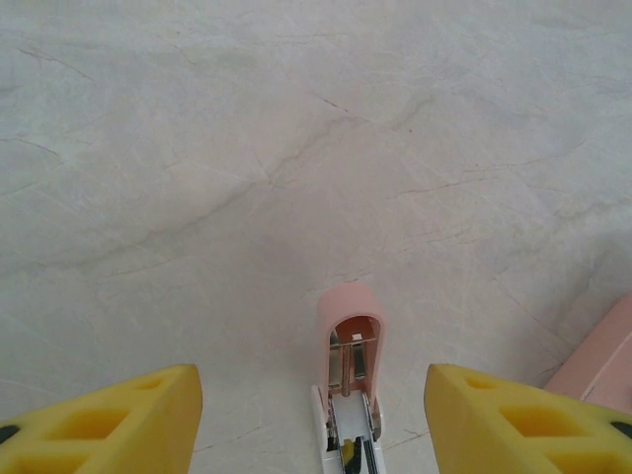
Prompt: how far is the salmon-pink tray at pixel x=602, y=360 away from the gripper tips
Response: 14.0 cm

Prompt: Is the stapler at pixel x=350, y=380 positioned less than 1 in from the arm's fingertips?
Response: no

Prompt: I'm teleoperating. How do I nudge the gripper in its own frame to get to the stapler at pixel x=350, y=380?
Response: right by 1.5 cm, then down by 4.8 cm, then forward by 4.8 cm

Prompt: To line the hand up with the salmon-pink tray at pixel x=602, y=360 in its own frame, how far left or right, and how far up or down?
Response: right by 12.1 cm, then down by 4.4 cm

